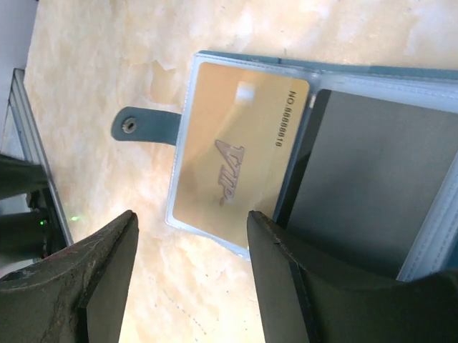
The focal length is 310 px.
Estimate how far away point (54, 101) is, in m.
0.402
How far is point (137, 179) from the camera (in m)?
0.256
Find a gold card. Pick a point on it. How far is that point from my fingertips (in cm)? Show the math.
Where the fingertips would meet: pixel (193, 216), depth ~ 14.9 cm
Gold card: pixel (249, 101), depth ~ 14.9 cm
Forward = object depth - fingertip depth = 14.9 - 14.9 = 0.0 cm
Right of the fingertips ~ 2.7 cm
Down from the fingertips ~ -5.5 cm
Total distance = sqrt(forward**2 + right**2 + down**2) = sqrt(0.0**2 + 2.7**2 + (-5.5)**2) = 6.1 cm
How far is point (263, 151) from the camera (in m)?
0.146
